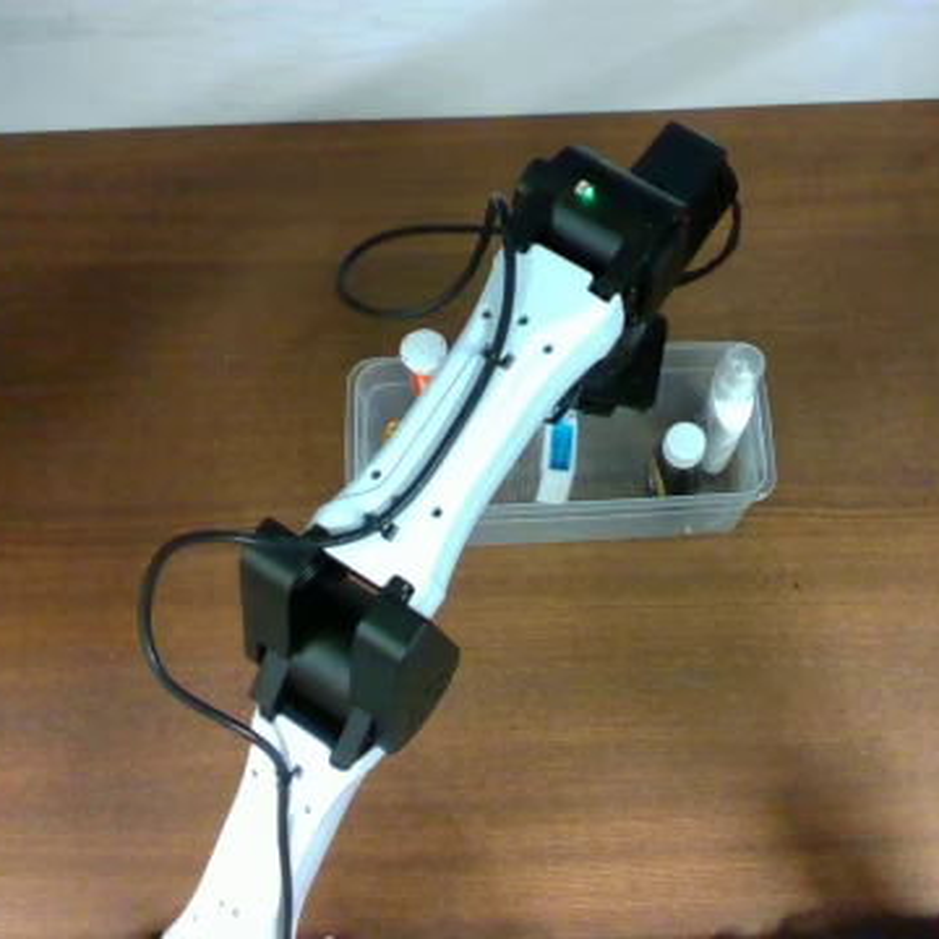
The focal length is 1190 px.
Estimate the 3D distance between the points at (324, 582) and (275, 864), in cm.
15.7
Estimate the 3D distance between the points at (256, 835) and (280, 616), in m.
0.151
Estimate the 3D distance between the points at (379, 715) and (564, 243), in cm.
23.5
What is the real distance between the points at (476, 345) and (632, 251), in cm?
8.5
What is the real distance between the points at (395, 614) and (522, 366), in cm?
12.6
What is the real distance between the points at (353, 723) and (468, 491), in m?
0.132
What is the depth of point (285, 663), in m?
0.579
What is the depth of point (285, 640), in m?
0.554
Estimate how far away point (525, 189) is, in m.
0.581
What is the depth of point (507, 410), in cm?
53.9
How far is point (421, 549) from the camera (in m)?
0.523
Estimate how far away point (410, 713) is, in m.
0.565
